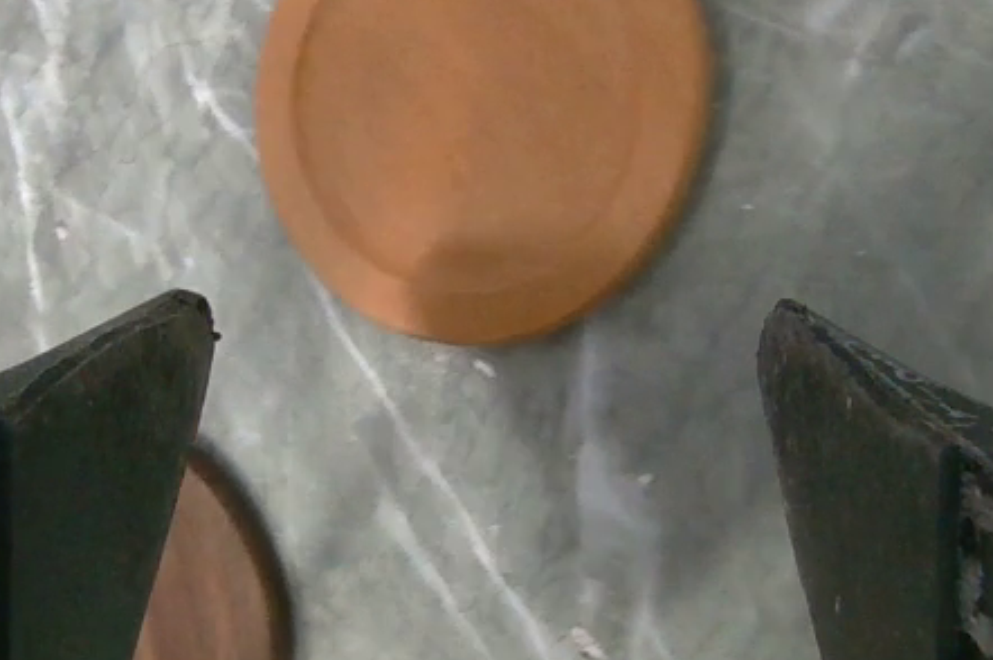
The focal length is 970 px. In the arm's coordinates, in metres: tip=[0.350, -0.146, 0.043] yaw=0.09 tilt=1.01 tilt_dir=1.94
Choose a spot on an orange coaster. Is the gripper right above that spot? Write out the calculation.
Orange coaster: pixel (484, 68)
Spot straight below the gripper: (535, 305)
Gap right in the picture ≈ -0.010 m
Gap up in the picture ≈ 0.042 m
Picture right, in the arm's axes = (cos(yaw), sin(yaw)) = (cos(0.09), sin(0.09)) = (0.996, 0.090)
Picture up, in the arm's axes = (-sin(yaw), cos(yaw)) = (-0.090, 0.996)
Move = gap right × picture right + gap up × picture up = -0.010 × (0.996, 0.090) + 0.042 × (-0.090, 0.996) = (-0.014, 0.041) m
Target = tip + move = (0.350, -0.146) + (-0.014, 0.041) = (0.336, -0.105) m
Length of the move = √((-0.014)² + 0.041²) = 0.043 m
Lined up (within 0.02 m)? 0.043 ≥ 0.02, so no
